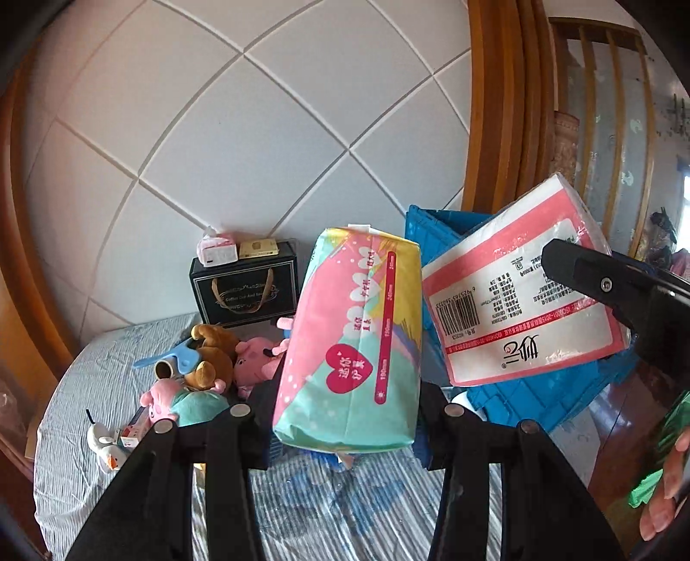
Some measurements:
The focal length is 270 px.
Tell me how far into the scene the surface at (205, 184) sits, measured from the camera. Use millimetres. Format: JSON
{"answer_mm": 572}
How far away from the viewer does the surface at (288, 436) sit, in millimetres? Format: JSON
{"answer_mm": 70}
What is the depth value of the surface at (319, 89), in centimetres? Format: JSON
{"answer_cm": 55.0}
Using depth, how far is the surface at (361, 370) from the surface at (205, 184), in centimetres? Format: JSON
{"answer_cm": 68.1}
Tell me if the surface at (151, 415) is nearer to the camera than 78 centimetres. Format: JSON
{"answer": true}
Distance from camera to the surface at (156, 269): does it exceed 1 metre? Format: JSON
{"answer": false}
